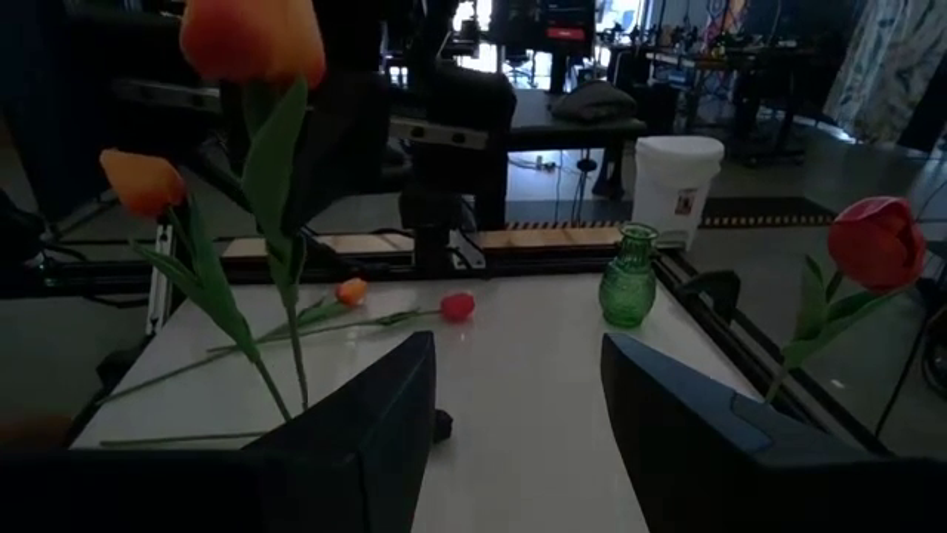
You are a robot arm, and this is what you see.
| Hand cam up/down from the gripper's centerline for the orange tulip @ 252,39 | Up. |
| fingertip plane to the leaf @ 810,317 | 14.0 cm. |
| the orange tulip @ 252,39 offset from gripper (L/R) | Left 6.5 cm. |
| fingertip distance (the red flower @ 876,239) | 18.1 cm. |
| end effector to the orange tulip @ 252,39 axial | 3.0 cm. |
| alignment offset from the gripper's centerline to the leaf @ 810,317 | Right 17.2 cm / down 6.2 cm. |
